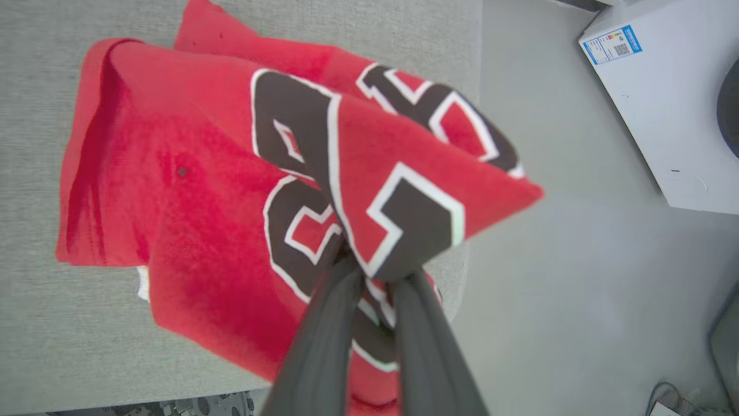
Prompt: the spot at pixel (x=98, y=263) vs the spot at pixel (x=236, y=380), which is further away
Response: The spot at pixel (x=236, y=380).

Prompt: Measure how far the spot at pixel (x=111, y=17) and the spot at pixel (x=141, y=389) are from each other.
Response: Around 24.4 cm.

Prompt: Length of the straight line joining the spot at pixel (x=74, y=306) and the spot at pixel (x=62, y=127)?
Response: Around 11.2 cm.

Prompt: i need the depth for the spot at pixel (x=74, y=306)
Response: Around 17.2 cm.

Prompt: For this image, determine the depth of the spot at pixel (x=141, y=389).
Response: Around 19.3 cm.

